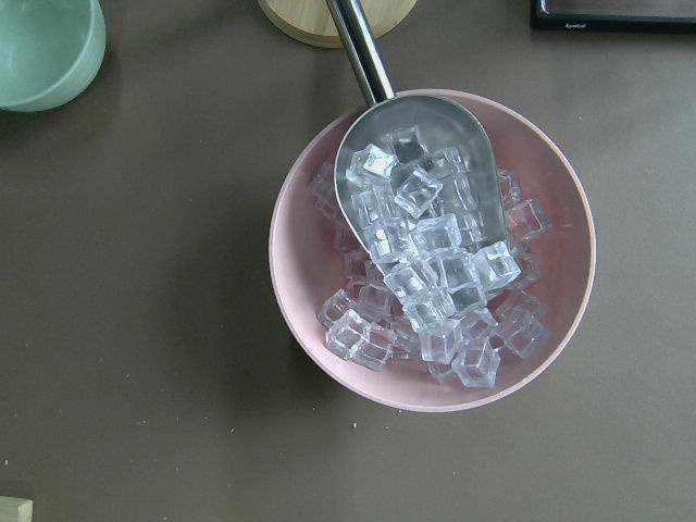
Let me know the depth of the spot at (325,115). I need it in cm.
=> 41.9 centimetres
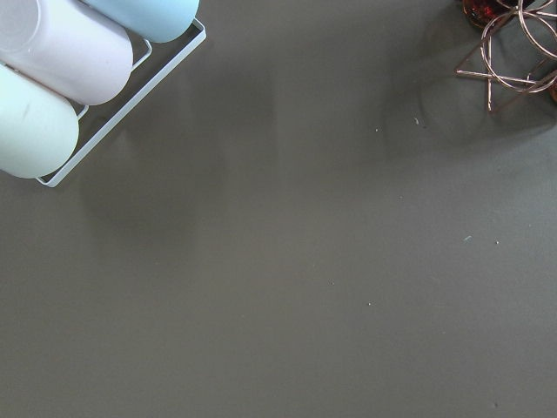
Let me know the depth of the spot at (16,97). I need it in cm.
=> 27.0 centimetres
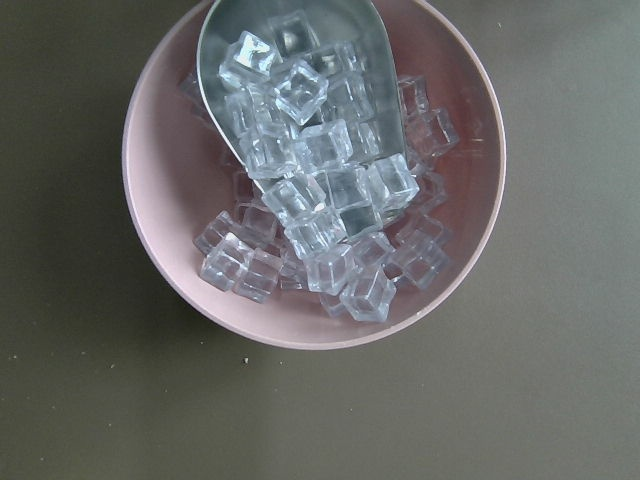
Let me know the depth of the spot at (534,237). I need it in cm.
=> 33.5 centimetres
